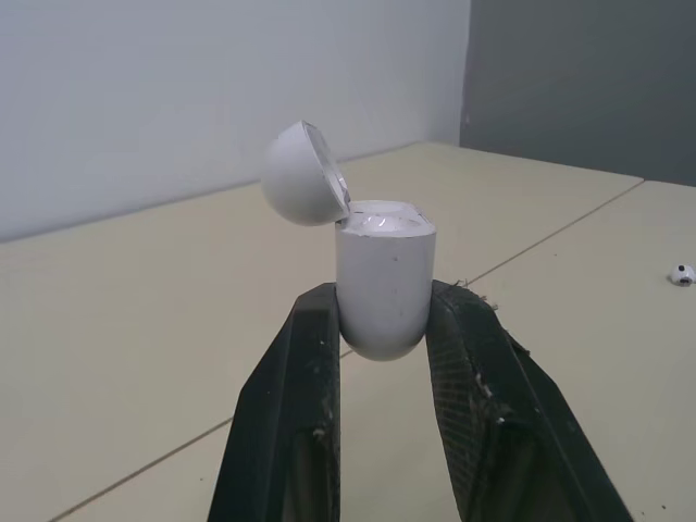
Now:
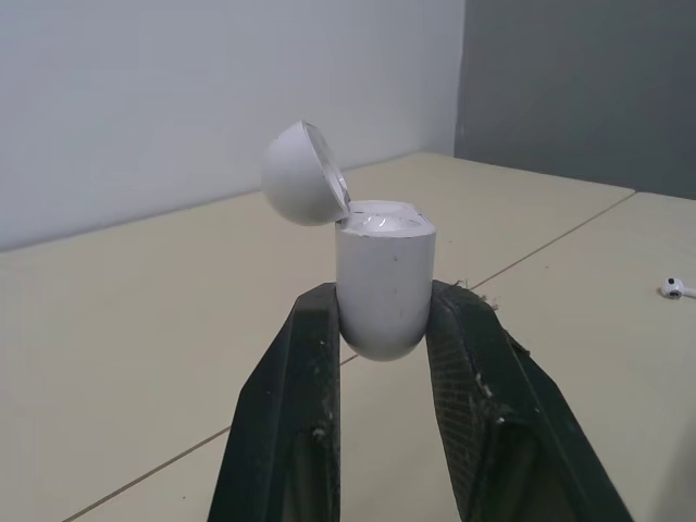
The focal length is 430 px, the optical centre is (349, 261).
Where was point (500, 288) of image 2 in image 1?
[505, 279]
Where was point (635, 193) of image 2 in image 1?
[643, 181]
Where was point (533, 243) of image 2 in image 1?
[538, 232]
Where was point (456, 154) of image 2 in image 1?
[461, 143]
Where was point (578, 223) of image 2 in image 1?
[584, 212]
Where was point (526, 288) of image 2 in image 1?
[531, 279]
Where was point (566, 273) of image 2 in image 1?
[571, 263]
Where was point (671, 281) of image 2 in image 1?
[681, 268]
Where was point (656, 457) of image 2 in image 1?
[663, 449]
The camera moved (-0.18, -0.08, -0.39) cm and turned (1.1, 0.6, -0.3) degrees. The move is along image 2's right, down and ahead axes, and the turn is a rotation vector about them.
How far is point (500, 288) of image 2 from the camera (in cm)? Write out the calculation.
Match in image 1: (505, 279)
Lens distortion: small
Without the rotation = (505, 279) rotated by (-1.1, -0.6, 0.3) degrees = (500, 288)
Disparity in x = 500 - 500 = 0 px, too small to triangulate
Depth ≈ 35.6 cm
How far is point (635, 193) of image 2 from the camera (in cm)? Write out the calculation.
Match in image 1: (643, 181)
Lens distortion: small
Without the rotation = (643, 181) rotated by (-1.1, -0.6, 0.3) degrees = (636, 192)
Disparity in x = 636 - 635 = 1 px, too small to triangulate
Depth ≈ 59.9 cm
